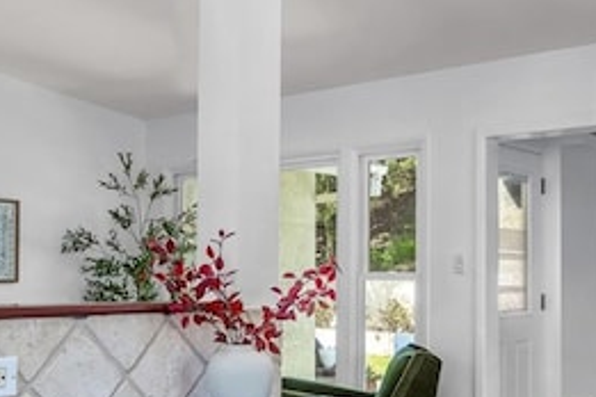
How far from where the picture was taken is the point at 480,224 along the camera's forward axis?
4.60 m

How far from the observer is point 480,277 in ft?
15.0

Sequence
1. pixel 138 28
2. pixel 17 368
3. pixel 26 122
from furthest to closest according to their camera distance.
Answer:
pixel 26 122
pixel 138 28
pixel 17 368

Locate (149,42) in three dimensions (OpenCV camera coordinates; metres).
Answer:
(-0.84, -0.88, 4.78)

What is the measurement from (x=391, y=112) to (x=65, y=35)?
6.40 ft

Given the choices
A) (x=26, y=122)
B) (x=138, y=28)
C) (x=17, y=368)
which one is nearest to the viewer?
(x=17, y=368)

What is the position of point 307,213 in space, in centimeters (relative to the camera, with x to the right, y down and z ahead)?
(6, 11, 555)

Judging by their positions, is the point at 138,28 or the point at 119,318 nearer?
the point at 119,318

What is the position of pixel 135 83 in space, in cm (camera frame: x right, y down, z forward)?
(-107, -75, 556)

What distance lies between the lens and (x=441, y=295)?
470cm

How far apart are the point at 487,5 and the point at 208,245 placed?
8.25 feet

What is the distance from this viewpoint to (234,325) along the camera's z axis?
1.68 m

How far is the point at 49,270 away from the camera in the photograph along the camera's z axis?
18.9 feet

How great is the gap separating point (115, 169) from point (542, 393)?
11.2 ft

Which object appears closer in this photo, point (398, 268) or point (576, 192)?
point (398, 268)

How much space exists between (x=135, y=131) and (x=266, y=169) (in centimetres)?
472

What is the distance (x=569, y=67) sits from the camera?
171 inches

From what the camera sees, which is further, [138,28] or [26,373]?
[138,28]

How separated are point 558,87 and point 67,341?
349cm

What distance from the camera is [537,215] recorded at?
5230 mm

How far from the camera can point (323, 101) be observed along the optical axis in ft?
17.8

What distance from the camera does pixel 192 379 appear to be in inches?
66.8

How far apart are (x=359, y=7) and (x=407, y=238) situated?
1.54 meters
